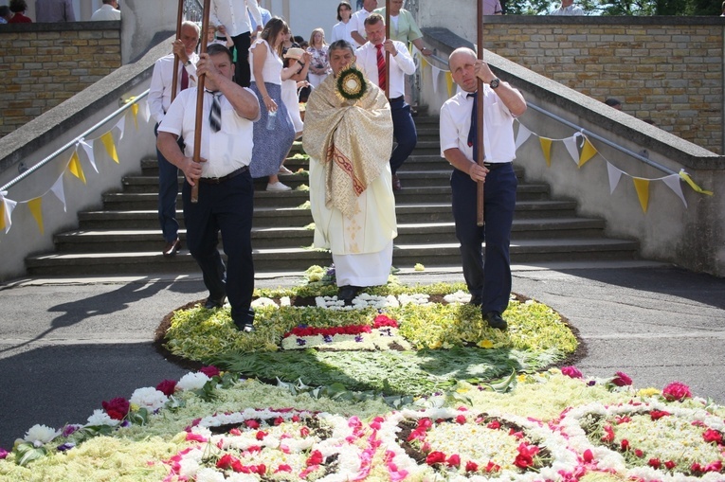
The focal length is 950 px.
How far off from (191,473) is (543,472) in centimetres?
156

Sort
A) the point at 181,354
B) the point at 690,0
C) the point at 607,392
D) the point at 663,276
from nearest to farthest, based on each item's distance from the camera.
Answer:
the point at 607,392, the point at 181,354, the point at 663,276, the point at 690,0

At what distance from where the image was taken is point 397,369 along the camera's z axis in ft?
20.1

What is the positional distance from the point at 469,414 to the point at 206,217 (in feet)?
10.0

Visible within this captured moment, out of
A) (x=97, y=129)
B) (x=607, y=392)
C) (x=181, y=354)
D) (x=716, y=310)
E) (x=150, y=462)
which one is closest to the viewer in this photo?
(x=150, y=462)

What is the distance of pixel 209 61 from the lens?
22.9ft

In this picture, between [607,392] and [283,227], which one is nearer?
[607,392]

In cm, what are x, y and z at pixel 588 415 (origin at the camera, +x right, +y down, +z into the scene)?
(118, 92, 501)

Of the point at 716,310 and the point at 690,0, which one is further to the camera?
the point at 690,0

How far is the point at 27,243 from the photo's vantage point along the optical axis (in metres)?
10.1

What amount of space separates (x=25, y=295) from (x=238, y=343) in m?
3.21

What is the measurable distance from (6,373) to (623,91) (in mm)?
12351

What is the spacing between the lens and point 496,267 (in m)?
7.13

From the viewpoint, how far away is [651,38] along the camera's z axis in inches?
633

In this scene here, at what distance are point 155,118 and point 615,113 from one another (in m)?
5.33

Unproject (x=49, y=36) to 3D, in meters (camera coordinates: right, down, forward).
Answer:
(-4.96, -3.24, 15.11)

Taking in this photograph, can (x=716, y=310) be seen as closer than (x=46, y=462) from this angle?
No

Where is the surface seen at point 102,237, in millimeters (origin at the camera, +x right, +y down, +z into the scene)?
(-2864, -42, 10516)

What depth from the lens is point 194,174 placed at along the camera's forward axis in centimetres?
696

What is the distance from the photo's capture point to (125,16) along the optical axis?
14805mm

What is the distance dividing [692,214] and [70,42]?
10.1 meters

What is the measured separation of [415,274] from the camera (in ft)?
31.8

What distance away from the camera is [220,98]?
7176 millimetres
